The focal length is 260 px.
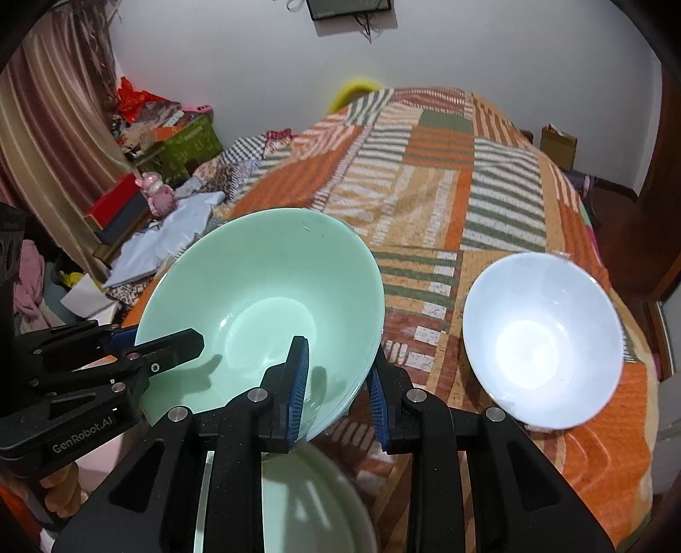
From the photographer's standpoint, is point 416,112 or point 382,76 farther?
point 382,76

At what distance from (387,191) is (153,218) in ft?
3.144

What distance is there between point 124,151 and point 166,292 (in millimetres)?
1749

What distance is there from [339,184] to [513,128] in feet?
1.648

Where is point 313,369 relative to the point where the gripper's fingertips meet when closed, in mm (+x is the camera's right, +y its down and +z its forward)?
(-12, 12, 14)

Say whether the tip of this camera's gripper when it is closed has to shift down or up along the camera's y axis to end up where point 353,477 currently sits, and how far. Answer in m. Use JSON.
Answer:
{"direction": "down", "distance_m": 0.086}

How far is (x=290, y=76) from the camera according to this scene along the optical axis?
1115mm

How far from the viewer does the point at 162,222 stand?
2.516 ft

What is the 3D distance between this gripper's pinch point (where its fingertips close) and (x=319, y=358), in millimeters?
18

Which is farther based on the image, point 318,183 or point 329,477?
point 318,183

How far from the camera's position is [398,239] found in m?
0.314

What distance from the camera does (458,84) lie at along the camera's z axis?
946 millimetres

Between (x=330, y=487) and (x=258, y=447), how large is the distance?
0.093 meters

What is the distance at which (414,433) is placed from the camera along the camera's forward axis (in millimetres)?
65

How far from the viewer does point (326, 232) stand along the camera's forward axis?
148 mm

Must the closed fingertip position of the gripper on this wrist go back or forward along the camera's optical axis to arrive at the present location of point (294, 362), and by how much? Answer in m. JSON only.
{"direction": "back", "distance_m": 0.031}

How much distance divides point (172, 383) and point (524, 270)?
269mm

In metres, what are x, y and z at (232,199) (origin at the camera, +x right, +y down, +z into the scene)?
(-0.364, -0.301, 0.876)

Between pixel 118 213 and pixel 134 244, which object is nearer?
pixel 134 244

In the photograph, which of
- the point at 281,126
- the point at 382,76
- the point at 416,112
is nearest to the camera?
the point at 416,112

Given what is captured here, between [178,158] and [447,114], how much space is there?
1383mm

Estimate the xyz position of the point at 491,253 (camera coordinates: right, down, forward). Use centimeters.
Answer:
(16.7, -3.1, 24.0)

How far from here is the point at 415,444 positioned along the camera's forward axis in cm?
6.4

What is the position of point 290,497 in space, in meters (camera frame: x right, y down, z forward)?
(-0.027, 0.135, 0.123)

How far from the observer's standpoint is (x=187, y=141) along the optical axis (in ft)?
3.965

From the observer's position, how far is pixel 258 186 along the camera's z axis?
0.442m

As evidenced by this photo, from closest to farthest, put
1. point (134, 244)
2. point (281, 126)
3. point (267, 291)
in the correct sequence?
point (267, 291) → point (134, 244) → point (281, 126)
